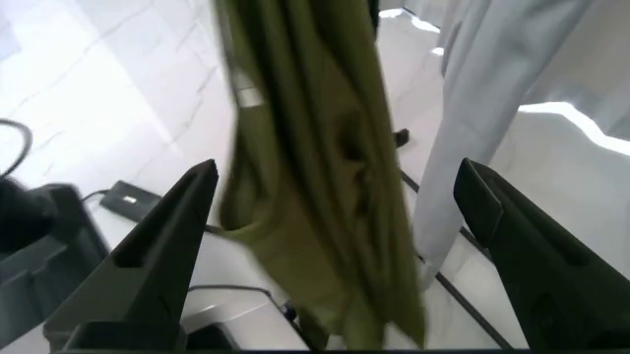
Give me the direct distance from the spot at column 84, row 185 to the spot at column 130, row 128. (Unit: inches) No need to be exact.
10 inches

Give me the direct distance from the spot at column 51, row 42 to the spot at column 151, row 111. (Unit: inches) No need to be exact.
33 inches

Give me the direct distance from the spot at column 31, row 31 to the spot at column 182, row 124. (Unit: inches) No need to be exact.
48 inches

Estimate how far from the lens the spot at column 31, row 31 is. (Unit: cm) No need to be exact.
163 centimetres

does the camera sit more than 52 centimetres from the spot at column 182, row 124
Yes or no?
Yes

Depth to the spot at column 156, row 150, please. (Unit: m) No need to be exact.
1.12 metres

